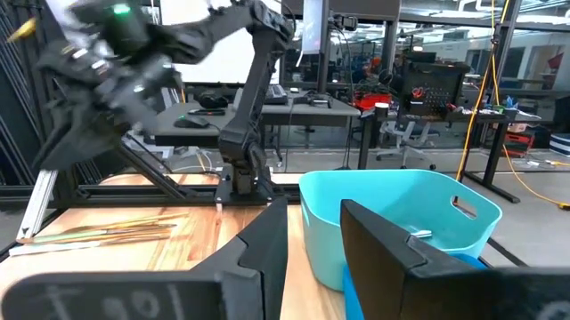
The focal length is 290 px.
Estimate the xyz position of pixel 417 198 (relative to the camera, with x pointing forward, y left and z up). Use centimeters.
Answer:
(54.5, -24.0, -7.4)

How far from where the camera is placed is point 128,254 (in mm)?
463

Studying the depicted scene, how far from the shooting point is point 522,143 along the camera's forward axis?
3.516 meters

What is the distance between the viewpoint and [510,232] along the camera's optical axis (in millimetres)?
2124

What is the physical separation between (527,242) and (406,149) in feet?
5.048

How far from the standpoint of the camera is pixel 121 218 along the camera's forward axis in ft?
1.845

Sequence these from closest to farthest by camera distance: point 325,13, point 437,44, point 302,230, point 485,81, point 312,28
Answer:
point 302,230
point 325,13
point 312,28
point 485,81
point 437,44

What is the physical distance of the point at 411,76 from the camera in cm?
207.4

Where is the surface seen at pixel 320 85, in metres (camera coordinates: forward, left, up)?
(1.365, -0.141, 0.350)

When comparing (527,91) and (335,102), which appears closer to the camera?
(335,102)

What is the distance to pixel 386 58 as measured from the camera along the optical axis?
11.365 feet

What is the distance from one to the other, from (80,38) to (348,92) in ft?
9.121

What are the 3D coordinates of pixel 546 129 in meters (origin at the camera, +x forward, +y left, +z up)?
(3.931, -3.525, 0.416)

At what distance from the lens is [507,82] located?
12.282 feet

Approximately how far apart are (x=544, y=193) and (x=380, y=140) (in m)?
1.681

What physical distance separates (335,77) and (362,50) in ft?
1.526

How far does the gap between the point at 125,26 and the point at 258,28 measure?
11.23 inches

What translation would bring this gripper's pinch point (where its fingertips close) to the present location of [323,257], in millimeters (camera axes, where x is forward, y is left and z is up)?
(284, -35, -115)

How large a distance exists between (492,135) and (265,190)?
387.0 centimetres

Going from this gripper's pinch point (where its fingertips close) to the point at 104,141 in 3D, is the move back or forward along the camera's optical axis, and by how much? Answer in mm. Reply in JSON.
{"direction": "forward", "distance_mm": 226}

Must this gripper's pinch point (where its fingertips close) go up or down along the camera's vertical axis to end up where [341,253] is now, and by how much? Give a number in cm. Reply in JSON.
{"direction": "down", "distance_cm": 10.2}

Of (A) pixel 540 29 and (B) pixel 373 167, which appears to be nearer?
(B) pixel 373 167

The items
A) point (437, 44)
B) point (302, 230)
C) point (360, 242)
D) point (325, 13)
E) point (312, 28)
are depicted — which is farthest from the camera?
point (437, 44)

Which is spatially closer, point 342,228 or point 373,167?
point 342,228

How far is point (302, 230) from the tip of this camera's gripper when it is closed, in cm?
45.6

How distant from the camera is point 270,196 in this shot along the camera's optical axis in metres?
0.635

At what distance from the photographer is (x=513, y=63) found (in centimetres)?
369.6
